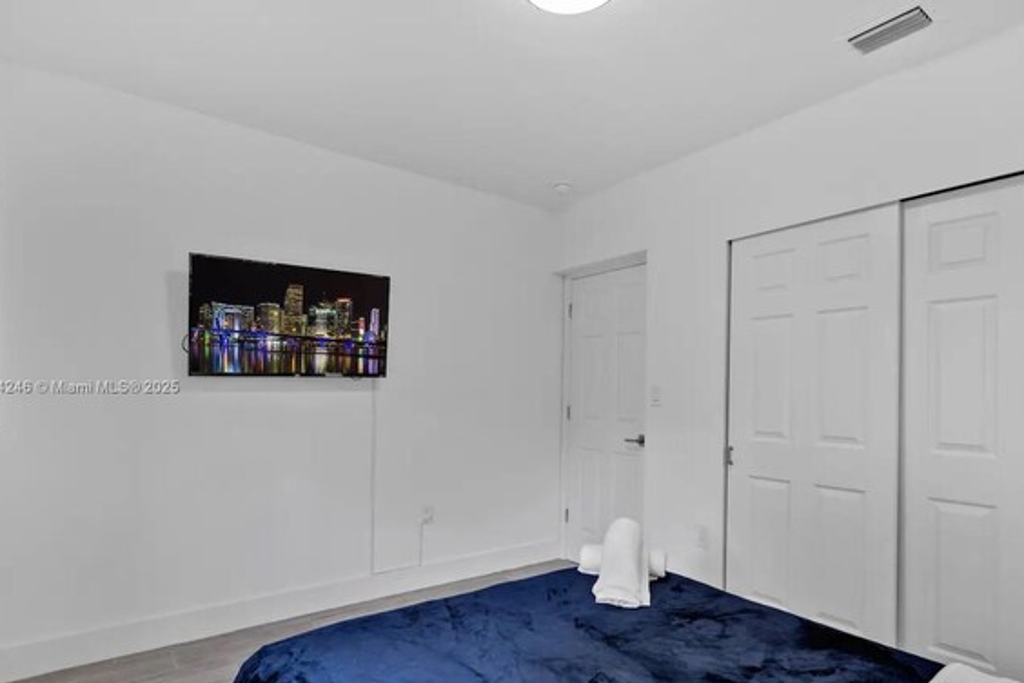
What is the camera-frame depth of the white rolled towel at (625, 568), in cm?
207.8
